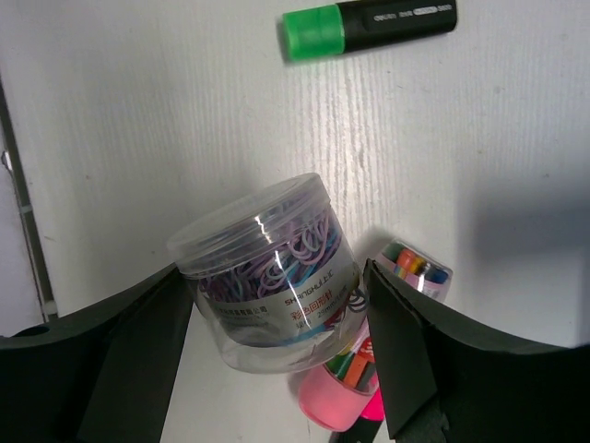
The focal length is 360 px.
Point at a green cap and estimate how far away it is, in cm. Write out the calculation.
Location: (314, 31)
Endpoints: (286, 37), (343, 28)
Size in pixels = √((343 - 286)² + (37 - 28)²) = 58 px
True size ≈ 3.3 cm
Depth = focal length · true size / size in pixels = 360 · 3.3 / 58 = 20.5 cm
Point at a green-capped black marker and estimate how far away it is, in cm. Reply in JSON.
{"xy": [348, 27], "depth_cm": 20.6}
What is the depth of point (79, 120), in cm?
21.5
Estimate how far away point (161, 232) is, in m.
0.23
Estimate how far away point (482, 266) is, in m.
0.26
